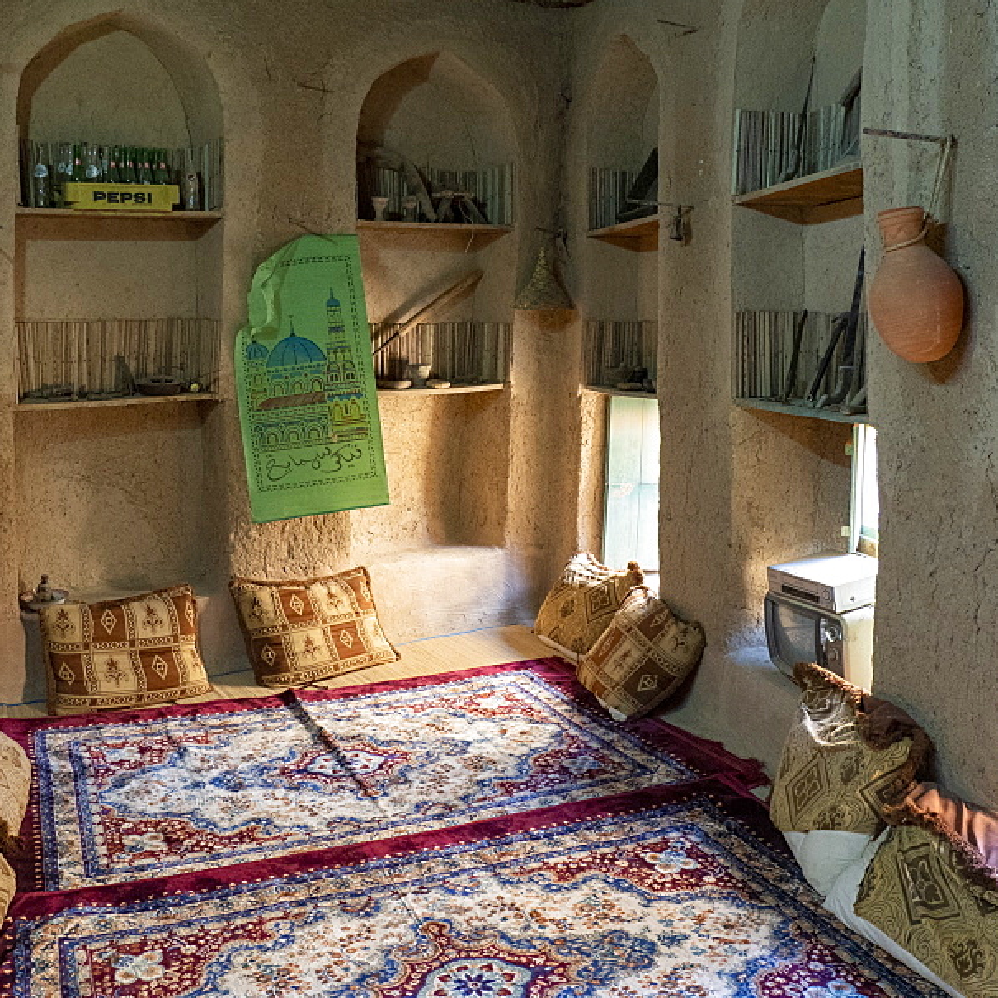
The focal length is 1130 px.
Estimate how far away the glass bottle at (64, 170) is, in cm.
533.6
